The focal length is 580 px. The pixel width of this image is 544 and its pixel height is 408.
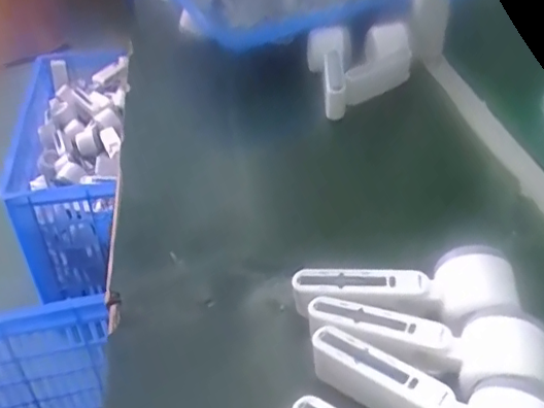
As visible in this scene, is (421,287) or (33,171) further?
(33,171)

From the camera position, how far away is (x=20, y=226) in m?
1.03

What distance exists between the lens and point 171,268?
49.4 cm

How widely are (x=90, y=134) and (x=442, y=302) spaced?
876 mm

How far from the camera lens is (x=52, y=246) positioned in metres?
1.06

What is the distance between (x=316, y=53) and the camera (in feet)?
2.33

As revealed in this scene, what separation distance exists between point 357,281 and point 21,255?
84.8 centimetres

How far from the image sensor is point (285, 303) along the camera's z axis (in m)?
0.47

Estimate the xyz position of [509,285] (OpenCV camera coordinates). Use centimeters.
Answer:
(17.3, 6.0, 42.4)

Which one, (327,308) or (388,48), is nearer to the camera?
(327,308)

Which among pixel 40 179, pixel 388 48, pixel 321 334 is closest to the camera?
pixel 321 334

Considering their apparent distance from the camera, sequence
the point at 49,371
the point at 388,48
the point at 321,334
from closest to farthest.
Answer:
the point at 321,334 → the point at 388,48 → the point at 49,371

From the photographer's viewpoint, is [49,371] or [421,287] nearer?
[421,287]

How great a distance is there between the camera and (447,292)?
425 millimetres

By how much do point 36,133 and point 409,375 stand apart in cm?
92.7

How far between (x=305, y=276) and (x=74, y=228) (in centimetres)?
73.6

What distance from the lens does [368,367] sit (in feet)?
1.26

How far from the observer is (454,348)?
39.4 cm

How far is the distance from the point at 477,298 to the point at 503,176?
0.671ft

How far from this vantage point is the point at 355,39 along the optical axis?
742 millimetres

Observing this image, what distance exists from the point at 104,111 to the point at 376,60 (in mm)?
638

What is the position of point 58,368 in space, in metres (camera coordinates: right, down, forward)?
(-0.333, 0.256, 0.908)

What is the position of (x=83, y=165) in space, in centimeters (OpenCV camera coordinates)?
(-36.2, -7.4, 112.1)
